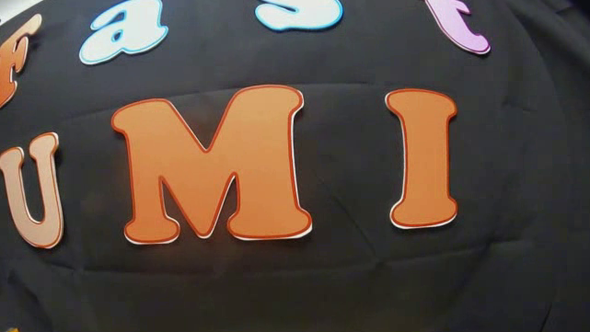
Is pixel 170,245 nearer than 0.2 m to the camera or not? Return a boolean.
False
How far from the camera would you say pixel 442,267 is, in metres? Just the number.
0.551
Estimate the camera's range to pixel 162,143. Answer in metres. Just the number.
0.498
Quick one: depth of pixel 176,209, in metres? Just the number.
0.499
